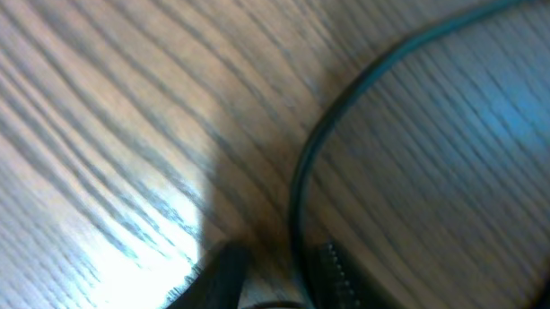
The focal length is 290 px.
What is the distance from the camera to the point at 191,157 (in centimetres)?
9.8

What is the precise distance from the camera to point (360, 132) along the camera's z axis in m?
0.099

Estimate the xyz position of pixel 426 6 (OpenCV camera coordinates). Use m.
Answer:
(0.052, -0.051, 0.099)

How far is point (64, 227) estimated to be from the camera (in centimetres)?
9.7

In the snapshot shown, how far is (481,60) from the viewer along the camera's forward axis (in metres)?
0.100

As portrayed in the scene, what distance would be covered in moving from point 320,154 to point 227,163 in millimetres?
32

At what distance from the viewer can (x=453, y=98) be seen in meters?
0.100

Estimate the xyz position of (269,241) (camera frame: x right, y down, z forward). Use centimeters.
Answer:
(-0.2, 3.0, 10.0)

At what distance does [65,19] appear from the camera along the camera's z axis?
0.095 metres

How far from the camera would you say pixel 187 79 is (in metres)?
0.097

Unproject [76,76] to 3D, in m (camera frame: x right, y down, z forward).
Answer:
(-0.065, -0.026, 0.095)

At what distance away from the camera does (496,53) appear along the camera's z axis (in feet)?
0.328

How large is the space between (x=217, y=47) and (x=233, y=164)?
1.54 inches

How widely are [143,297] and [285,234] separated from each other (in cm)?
5.3

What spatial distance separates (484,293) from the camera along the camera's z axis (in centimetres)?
10.3

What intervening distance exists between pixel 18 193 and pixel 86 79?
0.143 feet

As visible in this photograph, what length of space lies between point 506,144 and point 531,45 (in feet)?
0.119

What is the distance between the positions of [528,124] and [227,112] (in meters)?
0.106
